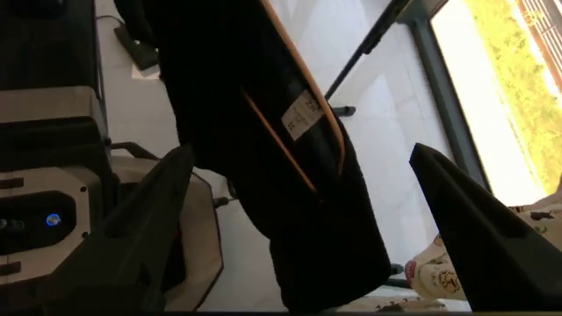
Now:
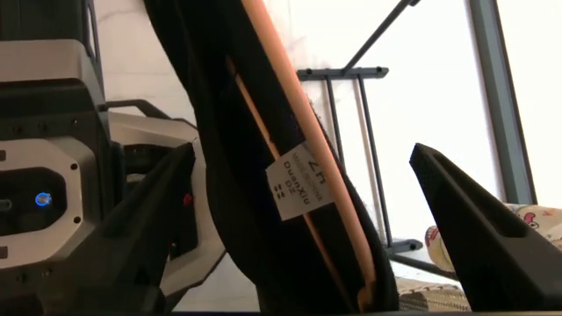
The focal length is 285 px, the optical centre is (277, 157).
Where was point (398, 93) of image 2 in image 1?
[366, 128]
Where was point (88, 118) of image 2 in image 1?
[96, 149]
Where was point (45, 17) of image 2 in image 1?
[64, 69]
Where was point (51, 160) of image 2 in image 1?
[63, 184]
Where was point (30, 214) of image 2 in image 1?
[41, 233]
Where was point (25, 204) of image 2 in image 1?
[37, 224]
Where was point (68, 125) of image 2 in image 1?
[77, 156]
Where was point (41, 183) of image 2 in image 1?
[52, 206]
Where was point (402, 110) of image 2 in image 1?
[371, 143]
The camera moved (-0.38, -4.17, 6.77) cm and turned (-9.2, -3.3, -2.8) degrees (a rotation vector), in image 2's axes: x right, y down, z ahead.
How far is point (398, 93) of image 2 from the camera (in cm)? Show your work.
Same point in image 1: (366, 128)
Lens distortion: small
Without the rotation = (366, 128) rotated by (9.2, 3.3, 2.8) degrees = (390, 85)
Disparity in x = 390 - 398 = -8 px, too small to triangulate
Depth ≈ 94.9 cm
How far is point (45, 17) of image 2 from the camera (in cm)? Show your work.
Same point in image 1: (64, 69)
Lens distortion: small
Without the rotation = (64, 69) rotated by (9.2, 3.3, 2.8) degrees = (81, 10)
Disparity in x = 81 - 45 = 36 px
Pixels from centre = 81 - 277 = -196 px
Depth = (focal length × move right - pixels from centre × move ahead) / disparity = (285 × (-0.38) - (-196) × 6.77) / 36 = (-108.3 - (-1326.92)) / 36 = 1218.62 / 36 = 33.9 cm
